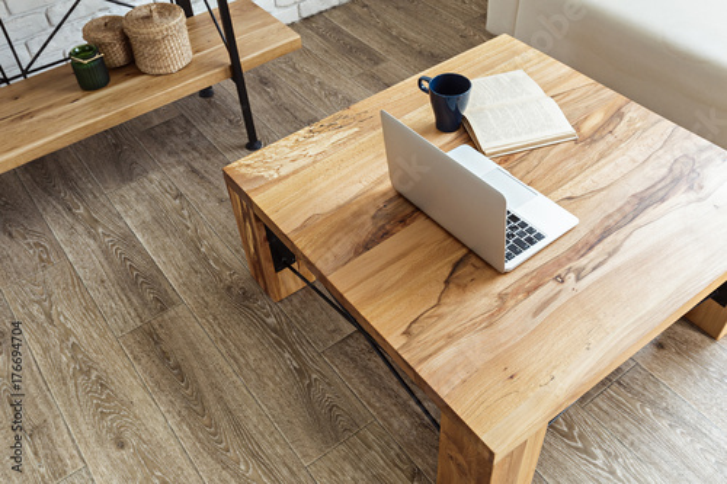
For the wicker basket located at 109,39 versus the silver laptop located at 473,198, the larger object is the silver laptop.
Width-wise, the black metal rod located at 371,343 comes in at 1 cm.
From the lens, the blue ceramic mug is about 186 cm away.
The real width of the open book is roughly 21 cm.
